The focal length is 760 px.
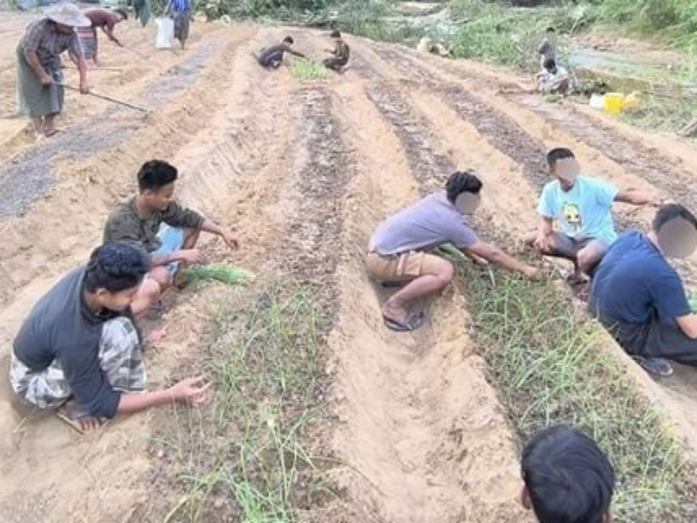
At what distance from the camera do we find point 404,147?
328 inches

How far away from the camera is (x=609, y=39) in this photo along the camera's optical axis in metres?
22.0

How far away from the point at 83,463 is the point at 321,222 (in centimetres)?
304

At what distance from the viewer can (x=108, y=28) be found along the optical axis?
1271 centimetres

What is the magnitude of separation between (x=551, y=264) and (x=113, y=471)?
10.5 feet

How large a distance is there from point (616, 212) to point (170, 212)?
13.5ft

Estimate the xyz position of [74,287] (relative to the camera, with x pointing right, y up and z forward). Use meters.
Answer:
(-1.07, -0.10, 2.98)

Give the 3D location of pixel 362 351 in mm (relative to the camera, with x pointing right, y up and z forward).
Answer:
(77, -492, 4172)

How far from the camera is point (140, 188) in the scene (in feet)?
13.0

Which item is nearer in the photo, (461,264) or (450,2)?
(461,264)

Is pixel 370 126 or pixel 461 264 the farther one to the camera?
pixel 370 126

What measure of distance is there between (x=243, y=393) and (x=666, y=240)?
219 centimetres

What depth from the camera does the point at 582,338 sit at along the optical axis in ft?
13.3

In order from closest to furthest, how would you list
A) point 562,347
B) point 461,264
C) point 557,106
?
point 562,347
point 461,264
point 557,106

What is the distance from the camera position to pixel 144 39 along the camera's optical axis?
16676 mm

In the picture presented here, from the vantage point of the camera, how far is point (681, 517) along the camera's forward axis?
2932 mm

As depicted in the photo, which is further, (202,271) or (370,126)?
(370,126)

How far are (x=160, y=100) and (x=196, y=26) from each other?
11.8 meters

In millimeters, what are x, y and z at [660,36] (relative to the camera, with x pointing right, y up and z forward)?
(8522, 6139, 20498)

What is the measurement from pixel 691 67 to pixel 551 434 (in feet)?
44.1

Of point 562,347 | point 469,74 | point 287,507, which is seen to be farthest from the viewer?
point 469,74

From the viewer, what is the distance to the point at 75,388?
3.06 m

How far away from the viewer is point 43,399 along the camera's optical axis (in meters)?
3.23
